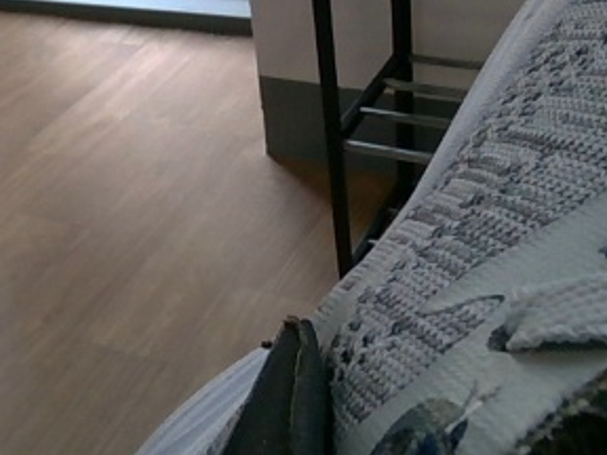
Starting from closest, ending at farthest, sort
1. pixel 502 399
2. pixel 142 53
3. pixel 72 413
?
1. pixel 502 399
2. pixel 72 413
3. pixel 142 53

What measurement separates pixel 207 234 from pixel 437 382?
3.177 feet

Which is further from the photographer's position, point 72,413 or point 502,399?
point 72,413

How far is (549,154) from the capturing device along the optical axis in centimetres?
9.3

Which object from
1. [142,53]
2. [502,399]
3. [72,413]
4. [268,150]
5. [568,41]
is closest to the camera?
[502,399]

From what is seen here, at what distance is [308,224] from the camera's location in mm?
1029

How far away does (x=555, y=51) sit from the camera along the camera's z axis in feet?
0.345

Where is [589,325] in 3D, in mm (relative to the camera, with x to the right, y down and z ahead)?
(23, 8, 70)

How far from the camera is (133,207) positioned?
1102 millimetres

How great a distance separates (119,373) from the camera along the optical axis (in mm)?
868

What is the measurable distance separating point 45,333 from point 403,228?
0.890m

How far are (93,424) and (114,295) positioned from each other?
0.181 meters

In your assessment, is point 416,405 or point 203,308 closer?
point 416,405

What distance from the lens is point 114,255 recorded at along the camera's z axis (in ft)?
3.360

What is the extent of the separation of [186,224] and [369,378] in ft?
3.237

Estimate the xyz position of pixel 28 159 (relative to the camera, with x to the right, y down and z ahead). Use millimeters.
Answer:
(-414, -103, 1236)

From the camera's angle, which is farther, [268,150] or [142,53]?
[142,53]

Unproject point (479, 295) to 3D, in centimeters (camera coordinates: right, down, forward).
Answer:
(1.7, 0.6, 8.2)

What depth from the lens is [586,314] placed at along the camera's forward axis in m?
0.071

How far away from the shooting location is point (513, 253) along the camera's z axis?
85 mm

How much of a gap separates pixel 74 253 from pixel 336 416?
3.281ft

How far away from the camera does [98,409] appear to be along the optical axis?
836mm

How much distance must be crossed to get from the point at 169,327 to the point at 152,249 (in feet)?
0.481
